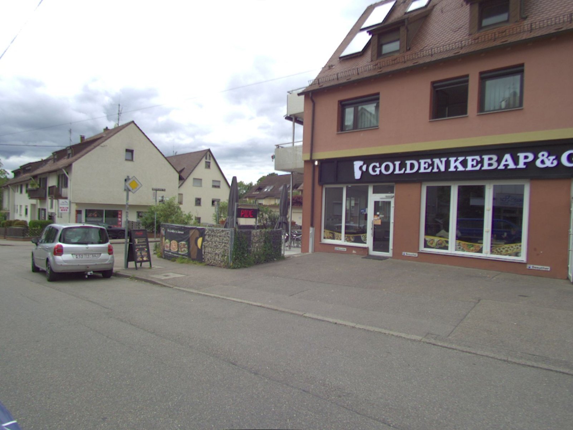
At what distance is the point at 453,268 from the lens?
1156 cm

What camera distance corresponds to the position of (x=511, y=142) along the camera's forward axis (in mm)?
10760

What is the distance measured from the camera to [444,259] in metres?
11.9

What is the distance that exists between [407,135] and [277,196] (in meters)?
62.3

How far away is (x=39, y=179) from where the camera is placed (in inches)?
1500

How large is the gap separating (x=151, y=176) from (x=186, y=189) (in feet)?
48.8

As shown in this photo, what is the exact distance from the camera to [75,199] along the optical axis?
96.7 ft

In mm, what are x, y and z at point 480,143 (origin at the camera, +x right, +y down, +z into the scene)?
(5850, -2118, 11226)

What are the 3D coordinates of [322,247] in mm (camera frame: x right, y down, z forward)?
(1439, 1318, 14833)

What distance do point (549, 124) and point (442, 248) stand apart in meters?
4.46

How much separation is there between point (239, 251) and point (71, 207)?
2455 centimetres

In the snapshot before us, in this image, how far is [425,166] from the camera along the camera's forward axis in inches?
486

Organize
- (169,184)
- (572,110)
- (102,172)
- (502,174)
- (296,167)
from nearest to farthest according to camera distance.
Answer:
1. (572,110)
2. (502,174)
3. (296,167)
4. (102,172)
5. (169,184)

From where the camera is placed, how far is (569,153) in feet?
33.0

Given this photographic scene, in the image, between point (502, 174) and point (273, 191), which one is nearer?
point (502, 174)

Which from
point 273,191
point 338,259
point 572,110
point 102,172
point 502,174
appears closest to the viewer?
point 572,110

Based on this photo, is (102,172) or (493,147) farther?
(102,172)

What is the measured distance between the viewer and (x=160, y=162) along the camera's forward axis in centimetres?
3502

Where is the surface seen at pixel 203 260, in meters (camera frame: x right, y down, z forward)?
(-2.87, 1.54, 12.17)

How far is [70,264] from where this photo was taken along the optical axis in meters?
9.11

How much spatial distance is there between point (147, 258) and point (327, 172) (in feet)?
25.0

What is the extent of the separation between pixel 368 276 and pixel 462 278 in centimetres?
251

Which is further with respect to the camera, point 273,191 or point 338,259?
point 273,191
